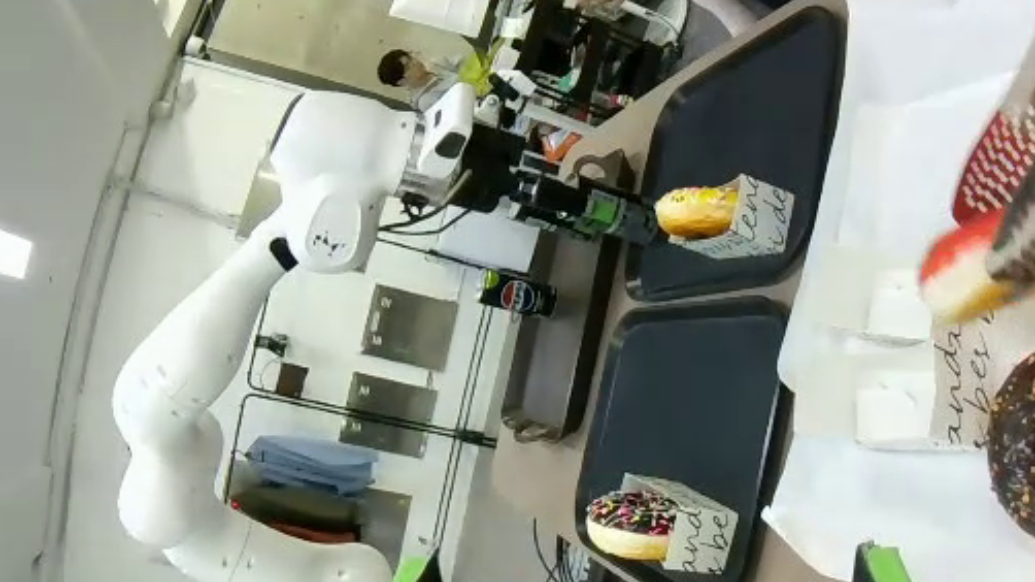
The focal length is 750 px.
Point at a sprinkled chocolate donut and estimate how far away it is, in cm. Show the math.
Position in the image: (631, 525)
Edge pixels: (628, 558), (633, 492)
Size in pixels = sqrt((633 - 628)^2 + (558 - 492)^2) = 66 px
Actual size ≈ 5.0 cm
Distance from the camera = focal length * actual size / size in pixels = 750 * 5.0 / 66 = 56.8 cm
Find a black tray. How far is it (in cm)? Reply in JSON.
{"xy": [691, 401], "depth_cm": 64.7}
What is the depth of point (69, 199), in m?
2.827
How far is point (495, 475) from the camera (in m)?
1.101
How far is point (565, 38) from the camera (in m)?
2.756
